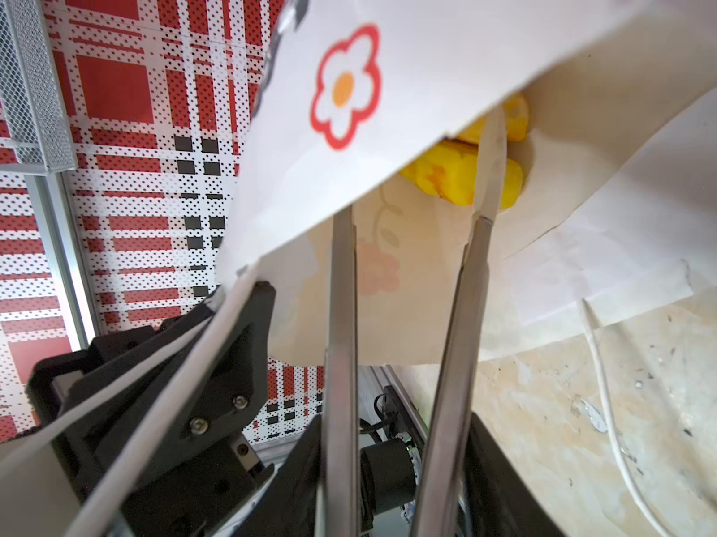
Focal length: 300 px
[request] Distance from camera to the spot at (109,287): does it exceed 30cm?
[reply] Yep
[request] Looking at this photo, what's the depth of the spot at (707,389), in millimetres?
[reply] The camera is 108mm from the spot at (707,389).
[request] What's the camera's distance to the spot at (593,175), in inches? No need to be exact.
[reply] It's 6in away.
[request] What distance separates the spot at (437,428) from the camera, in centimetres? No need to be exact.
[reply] 7cm.
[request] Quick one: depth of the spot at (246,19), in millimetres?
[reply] The spot at (246,19) sits about 444mm away.
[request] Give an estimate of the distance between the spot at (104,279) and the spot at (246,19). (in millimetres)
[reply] Just about 417mm.
